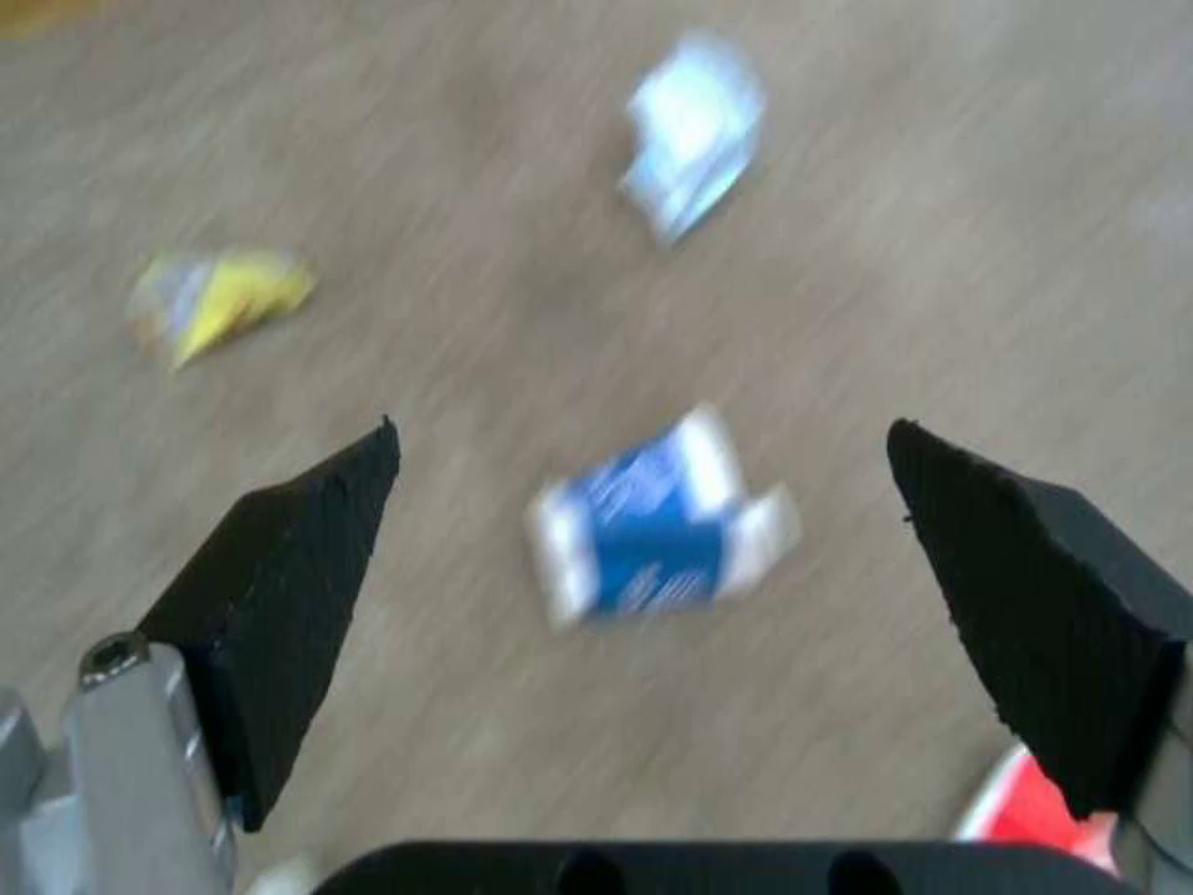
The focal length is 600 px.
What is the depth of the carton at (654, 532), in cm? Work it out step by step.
Physical size ≈ 12.9 cm
Edge pixels: (542, 592), (744, 486)
Size in pixels = √((744 - 542)² + (592 - 486)²) = 228 px
Depth = focal length × physical size / size in pixels = 600 × 12.9 / 228 = 33.9 cm
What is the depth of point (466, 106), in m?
0.471
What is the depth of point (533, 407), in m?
0.383
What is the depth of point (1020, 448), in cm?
37.0
